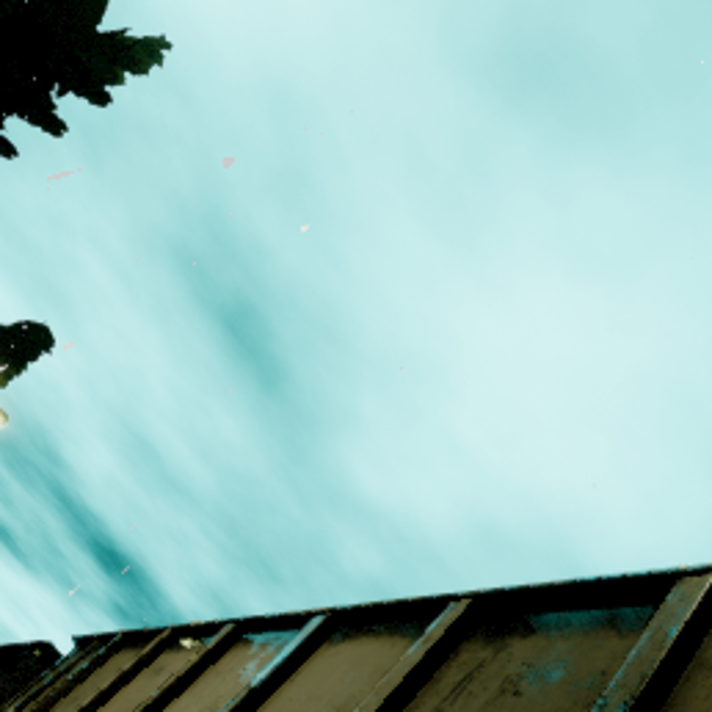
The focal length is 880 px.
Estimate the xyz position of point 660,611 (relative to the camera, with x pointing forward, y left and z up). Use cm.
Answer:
(226, -83, -70)

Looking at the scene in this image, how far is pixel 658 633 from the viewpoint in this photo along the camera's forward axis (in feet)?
7.14

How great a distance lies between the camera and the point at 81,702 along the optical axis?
20.6ft

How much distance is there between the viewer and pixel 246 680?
437 centimetres

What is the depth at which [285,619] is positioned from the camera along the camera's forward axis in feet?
15.1

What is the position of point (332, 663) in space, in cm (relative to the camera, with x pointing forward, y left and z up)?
(381, 8, -134)

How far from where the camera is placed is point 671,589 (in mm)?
2325

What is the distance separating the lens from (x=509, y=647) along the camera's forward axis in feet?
9.37

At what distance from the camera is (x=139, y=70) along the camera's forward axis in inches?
817

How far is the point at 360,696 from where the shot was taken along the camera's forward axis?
3.30 m

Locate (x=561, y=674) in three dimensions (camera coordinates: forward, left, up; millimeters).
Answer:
(2478, -605, -946)

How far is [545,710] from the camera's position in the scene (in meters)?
2.37
